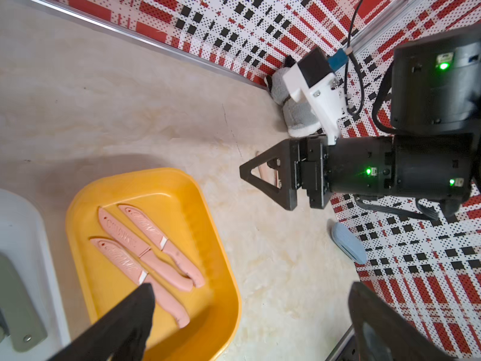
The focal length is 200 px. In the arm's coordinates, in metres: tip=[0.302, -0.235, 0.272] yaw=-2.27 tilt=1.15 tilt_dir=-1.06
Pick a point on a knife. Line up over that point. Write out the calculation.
Knife: at (134, 213)
Going straight down, the gripper lands at: (130, 304)
Offset right in the image: about -0.026 m
Offset up in the image: about 0.112 m
Image right, in the arm's axes = (cos(yaw), sin(yaw)) = (cos(-2.27), sin(-2.27)) = (-0.644, -0.765)
Image up, in the arm's axes = (-sin(yaw), cos(yaw)) = (0.765, -0.644)
Move = offset right * image right + offset up * image up = -0.026 * (-0.644, -0.765) + 0.112 * (0.765, -0.644) = (0.102, -0.052) m
Target = tip + move = (0.302, -0.235) + (0.102, -0.052) = (0.404, -0.287) m
Distance to move = sqrt(0.102^2 + (-0.052)^2) = 0.114 m
Lined up to begin with (within 0.02 m)? 0.114 >= 0.02, so no
